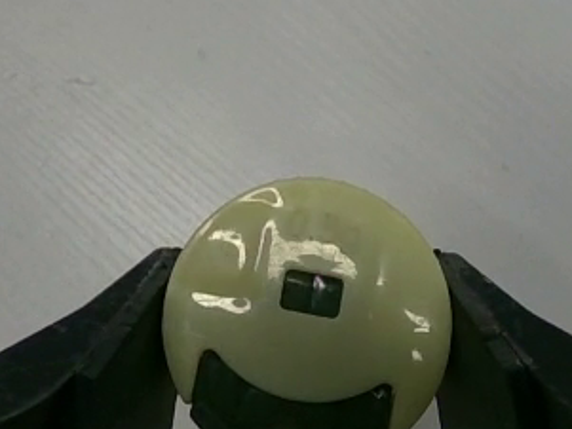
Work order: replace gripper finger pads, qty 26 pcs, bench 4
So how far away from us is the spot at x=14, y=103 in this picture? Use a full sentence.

The spot at x=14, y=103 appears at a camera distance of 23.1 cm.

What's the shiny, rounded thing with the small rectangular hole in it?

It's a glossy pale green disc-like piece with a notch cut in its lower edge, but I can't tell exactly what it's for.

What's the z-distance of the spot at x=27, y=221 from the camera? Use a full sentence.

The camera sees the spot at x=27, y=221 at a depth of 22.5 cm.

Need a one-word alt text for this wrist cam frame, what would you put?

Disc

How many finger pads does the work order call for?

26 pcs

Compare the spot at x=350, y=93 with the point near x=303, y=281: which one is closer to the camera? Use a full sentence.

The spot at x=350, y=93 and the point near x=303, y=281 differ in depth, and the closer of them is the point near x=303, y=281.

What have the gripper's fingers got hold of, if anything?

a glossy pale green rounded piece

